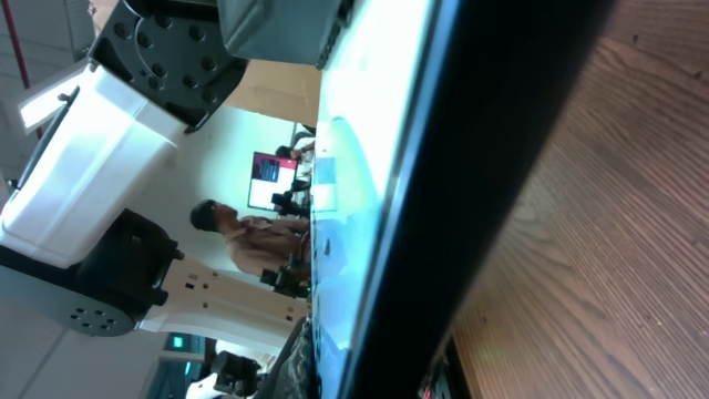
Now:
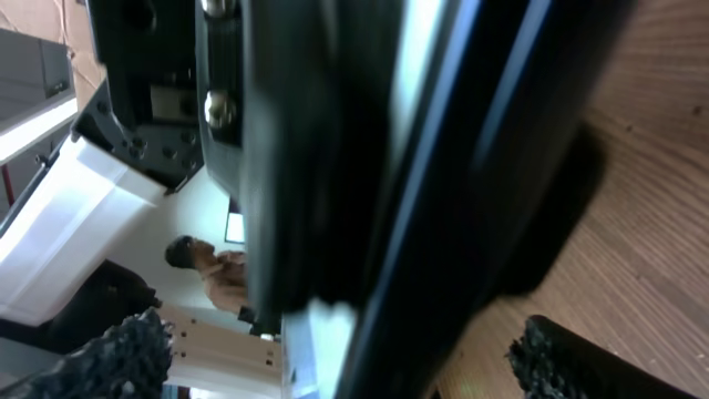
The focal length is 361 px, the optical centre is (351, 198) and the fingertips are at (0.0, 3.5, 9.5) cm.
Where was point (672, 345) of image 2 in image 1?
out of view
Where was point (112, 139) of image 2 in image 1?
[131, 68]
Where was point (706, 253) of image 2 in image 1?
out of view
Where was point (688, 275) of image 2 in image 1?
out of view
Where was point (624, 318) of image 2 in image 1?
[672, 285]
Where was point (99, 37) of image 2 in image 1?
out of view
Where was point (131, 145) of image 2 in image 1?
[151, 75]
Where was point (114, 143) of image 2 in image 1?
[133, 73]
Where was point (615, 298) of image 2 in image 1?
[662, 264]
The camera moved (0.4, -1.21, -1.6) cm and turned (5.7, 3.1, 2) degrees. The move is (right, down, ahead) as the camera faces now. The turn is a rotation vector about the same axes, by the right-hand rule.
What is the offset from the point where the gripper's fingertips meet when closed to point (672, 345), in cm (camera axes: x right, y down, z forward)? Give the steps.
Match in image 1: out of view, so can't triangulate
Estimated depth ≈ 21.6 cm
Right of the camera ≈ 19.5 cm
Down from the camera ≈ 8.9 cm
Offset = (right, down, depth) - fingertips = (19.5, 8.9, 21.6) - (0.0, 3.5, 9.5) = (19.5, 5.4, 12.1) cm
Between the fingers? no
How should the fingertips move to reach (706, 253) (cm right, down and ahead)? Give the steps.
Match in image 1: out of view, so can't triangulate
Estimated depth ≈ 20.8 cm
Right of the camera ≈ 20.7 cm
Down from the camera ≈ 3.2 cm
Offset = (right, down, depth) - fingertips = (20.7, 3.2, 20.8) - (0.0, 3.5, 9.5) = (20.7, -0.3, 11.3) cm
Between the fingers? no
